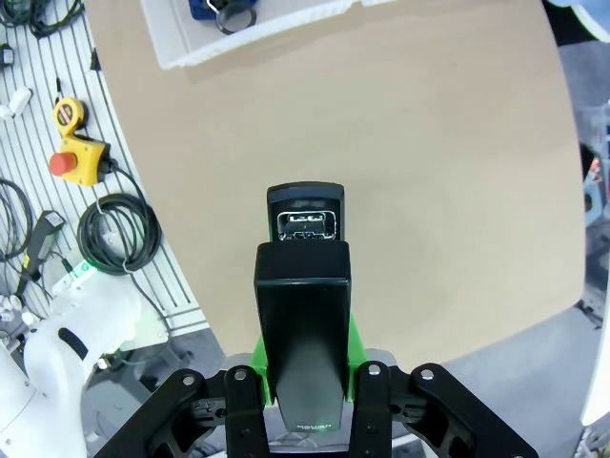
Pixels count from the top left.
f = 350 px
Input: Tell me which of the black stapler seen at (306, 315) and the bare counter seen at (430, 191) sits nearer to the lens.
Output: The black stapler.
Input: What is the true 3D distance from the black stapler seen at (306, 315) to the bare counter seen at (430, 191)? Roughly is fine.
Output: 36 cm.
